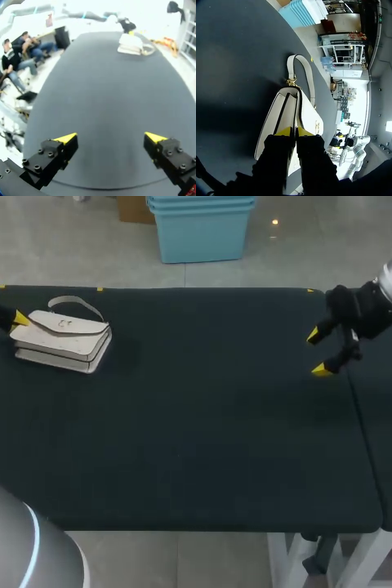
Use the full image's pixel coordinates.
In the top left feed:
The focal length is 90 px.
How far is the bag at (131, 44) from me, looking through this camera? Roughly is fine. 44 centimeters.
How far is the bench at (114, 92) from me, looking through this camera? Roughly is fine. 30 centimeters.
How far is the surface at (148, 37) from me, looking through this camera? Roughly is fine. 220 centimeters.
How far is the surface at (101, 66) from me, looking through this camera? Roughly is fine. 40 centimeters.
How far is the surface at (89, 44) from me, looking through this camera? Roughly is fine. 58 centimeters.
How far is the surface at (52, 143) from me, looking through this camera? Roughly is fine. 8 centimeters.
